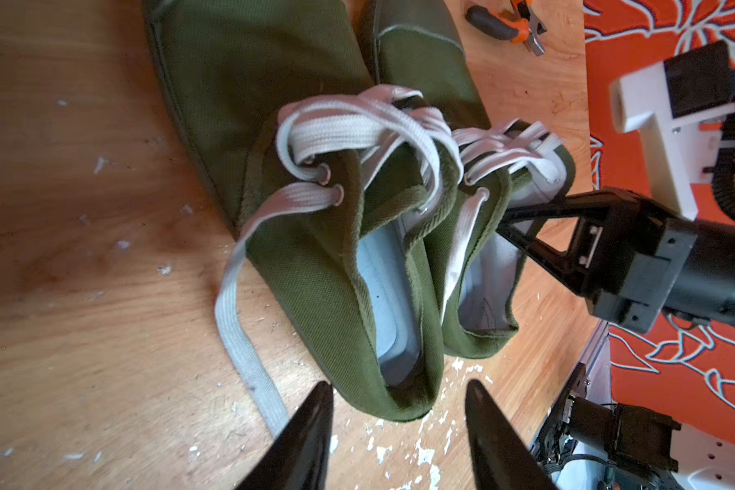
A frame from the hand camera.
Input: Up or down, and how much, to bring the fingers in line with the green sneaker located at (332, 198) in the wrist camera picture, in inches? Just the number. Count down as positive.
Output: -2.0
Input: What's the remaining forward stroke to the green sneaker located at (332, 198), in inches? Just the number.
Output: 1.6
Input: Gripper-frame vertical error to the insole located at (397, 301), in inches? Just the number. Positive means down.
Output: 1.2
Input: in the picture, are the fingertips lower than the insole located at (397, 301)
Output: yes
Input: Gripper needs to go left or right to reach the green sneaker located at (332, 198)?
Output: left
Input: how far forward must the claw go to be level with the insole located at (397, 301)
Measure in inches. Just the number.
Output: 3.4
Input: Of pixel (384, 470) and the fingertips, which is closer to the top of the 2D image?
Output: the fingertips
